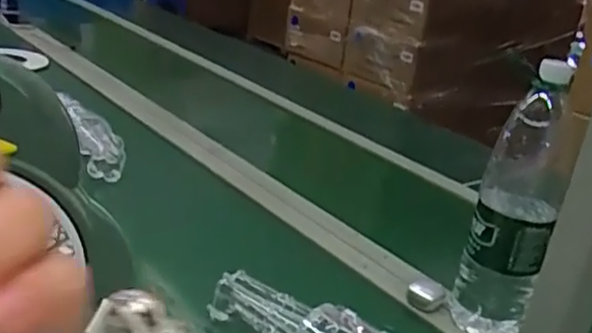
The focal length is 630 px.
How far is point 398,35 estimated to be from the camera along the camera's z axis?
8.222 feet

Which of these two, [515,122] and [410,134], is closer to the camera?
[515,122]

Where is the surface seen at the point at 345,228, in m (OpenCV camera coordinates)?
(0.078, 0.099, 1.003)

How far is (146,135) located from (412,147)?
76.8cm

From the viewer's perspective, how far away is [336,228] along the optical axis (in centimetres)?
101.9

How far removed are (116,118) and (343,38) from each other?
1690 mm

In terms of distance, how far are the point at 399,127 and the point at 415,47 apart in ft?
2.371

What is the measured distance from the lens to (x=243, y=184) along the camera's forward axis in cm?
114.2

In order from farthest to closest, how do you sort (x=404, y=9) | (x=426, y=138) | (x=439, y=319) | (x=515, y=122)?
(x=404, y=9) > (x=426, y=138) > (x=439, y=319) > (x=515, y=122)

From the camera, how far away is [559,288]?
2.108 ft

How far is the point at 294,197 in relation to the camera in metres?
1.072

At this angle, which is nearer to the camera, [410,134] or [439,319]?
[439,319]

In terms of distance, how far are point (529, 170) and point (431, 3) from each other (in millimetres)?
1771

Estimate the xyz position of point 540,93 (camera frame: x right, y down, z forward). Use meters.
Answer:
(0.256, -0.076, 0.663)

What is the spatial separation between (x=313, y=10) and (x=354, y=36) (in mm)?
275

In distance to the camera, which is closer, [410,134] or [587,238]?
[587,238]

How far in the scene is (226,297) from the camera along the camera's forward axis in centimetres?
69.9

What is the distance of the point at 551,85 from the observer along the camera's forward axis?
65.7cm

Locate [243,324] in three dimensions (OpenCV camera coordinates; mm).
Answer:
(-58, 175, 701)

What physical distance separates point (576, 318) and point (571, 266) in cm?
7.1

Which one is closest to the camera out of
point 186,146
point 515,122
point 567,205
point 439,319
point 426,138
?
point 567,205

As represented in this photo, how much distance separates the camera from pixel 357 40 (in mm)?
2738

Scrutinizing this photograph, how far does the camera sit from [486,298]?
2.360 ft
